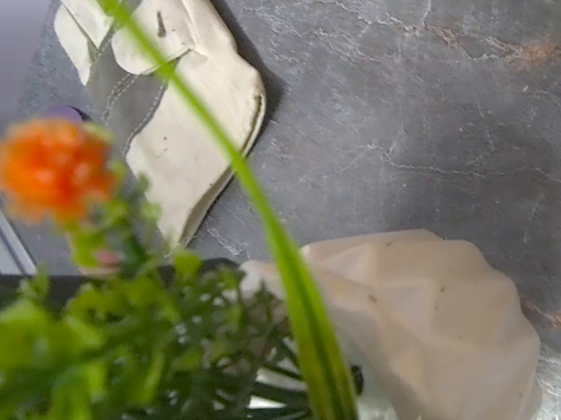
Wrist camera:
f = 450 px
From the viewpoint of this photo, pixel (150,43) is 0.335 m away.
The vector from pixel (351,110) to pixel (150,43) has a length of 0.158 m.
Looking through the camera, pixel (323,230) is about 0.251 m away.
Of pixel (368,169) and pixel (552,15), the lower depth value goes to pixel (552,15).
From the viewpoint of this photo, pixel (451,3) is 0.200 m away.
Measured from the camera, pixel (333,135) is 0.247 m away.
